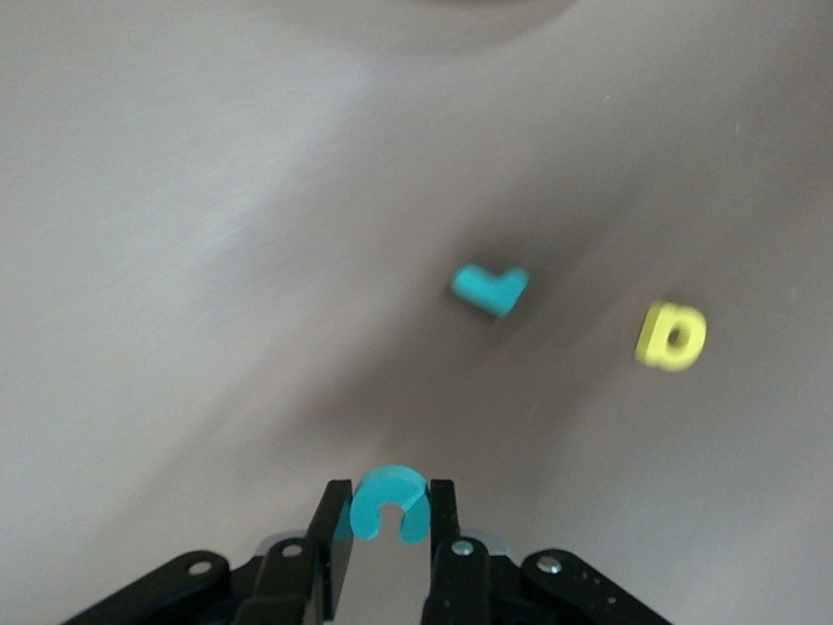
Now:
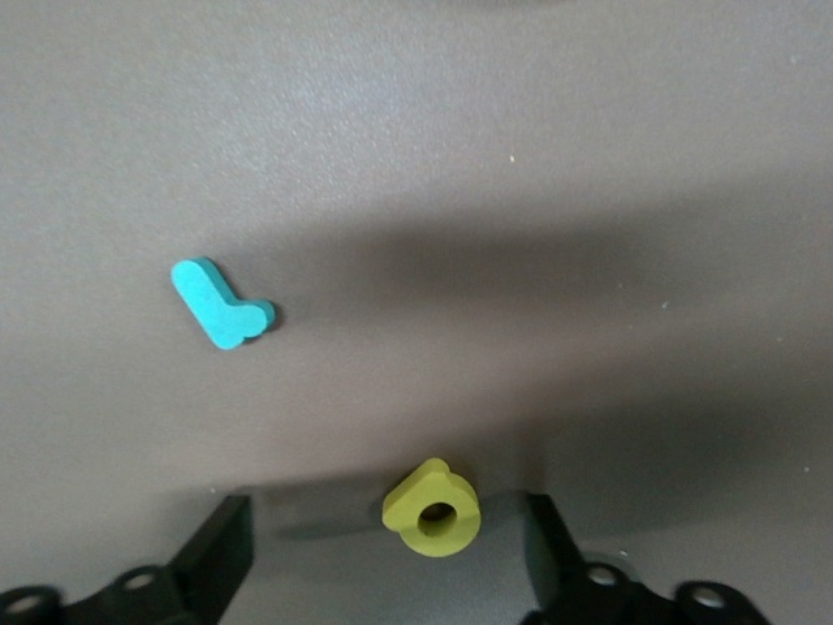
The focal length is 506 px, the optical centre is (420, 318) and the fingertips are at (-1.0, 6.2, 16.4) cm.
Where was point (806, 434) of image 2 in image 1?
out of view
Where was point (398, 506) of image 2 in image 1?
[652, 345]
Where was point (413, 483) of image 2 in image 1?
[652, 326]
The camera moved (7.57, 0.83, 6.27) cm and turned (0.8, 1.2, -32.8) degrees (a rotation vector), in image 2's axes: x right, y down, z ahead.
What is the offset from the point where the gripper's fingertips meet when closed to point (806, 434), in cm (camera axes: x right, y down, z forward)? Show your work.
Match in image 1: out of view, so can't triangulate
Depth: about 14.9 cm
Right of the camera: about 11.5 cm
Down from the camera: about 3.5 cm
Offset = (right, down, depth) - fingertips = (11.5, 3.5, 14.9) - (-1.0, 6.2, 16.4) = (12.5, -2.7, -1.5) cm
Between the fingers? no
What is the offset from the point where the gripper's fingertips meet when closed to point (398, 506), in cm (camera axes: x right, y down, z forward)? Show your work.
Match in image 1: (652, 345)
Lens distortion: small
With the camera's turn undone = (652, 345) rotated by (-0.8, -1.2, 32.8) degrees = (587, 469)
Parallax in x = 587 - 398 = 189 px
Pixels from centre = 587 - 420 = 167 px
Depth = (focal length * move right - pixels from centre * move ahead) / parallax = (506 * 7.57 - 167 * 6.27) / 189 = (3830.42 - 1047.09) / 189 = 2783.33 / 189 = 14.7 cm
Right of the camera = (x - centre x) * depth / focal length = (398 - 420) * 14.7 / 506 = -0.6 cm
Down from the camera = (y - centre y) * depth / focal length = (506 - 318) * 14.7 / 506 = 5.5 cm
Offset = (right, down, depth) - fingertips = (-0.6, 5.5, 14.7) - (-1.0, 6.2, 16.4) = (0.4, -0.7, -1.7) cm
Between the fingers? yes
